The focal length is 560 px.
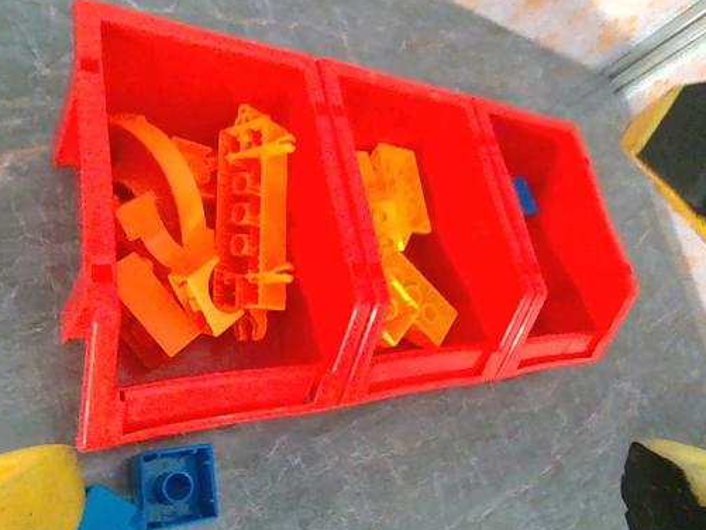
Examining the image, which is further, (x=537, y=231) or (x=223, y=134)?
(x=537, y=231)

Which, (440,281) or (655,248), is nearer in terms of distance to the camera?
(440,281)

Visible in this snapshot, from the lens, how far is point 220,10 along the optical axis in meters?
0.38

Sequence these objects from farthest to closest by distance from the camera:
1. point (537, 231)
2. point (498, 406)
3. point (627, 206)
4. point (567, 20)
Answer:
point (567, 20) > point (627, 206) > point (537, 231) > point (498, 406)

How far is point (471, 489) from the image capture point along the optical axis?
34.9 cm

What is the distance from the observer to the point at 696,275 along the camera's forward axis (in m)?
0.66

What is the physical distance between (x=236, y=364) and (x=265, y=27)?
250 millimetres

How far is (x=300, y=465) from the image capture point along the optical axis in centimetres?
29.2

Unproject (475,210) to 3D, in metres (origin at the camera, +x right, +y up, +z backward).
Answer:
(0.077, 0.034, -0.352)

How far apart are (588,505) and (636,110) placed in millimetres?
553

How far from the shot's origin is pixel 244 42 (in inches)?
10.69

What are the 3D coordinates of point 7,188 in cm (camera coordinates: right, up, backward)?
(-16.5, 3.7, -26.0)

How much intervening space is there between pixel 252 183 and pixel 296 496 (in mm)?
162

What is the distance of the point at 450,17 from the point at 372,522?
1.538 feet

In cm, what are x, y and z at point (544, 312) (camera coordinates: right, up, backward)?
(15.3, -3.8, -44.6)

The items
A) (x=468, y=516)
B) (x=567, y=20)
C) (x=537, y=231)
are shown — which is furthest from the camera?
(x=567, y=20)

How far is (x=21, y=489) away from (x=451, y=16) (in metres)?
0.57

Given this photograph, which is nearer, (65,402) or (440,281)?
(65,402)

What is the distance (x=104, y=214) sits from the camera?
0.20 metres

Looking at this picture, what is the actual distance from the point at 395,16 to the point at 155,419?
413mm

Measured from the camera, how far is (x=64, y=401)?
0.24 metres

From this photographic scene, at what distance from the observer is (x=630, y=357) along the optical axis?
50.6 cm

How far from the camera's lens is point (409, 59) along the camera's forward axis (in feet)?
1.59
